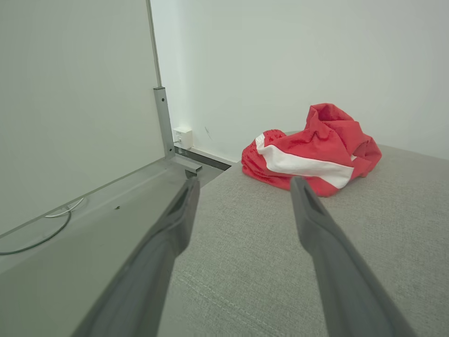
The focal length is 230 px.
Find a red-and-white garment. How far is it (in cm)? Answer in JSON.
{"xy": [316, 144], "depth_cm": 31.6}
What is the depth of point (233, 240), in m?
0.278
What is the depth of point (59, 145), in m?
0.661
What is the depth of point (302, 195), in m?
0.093
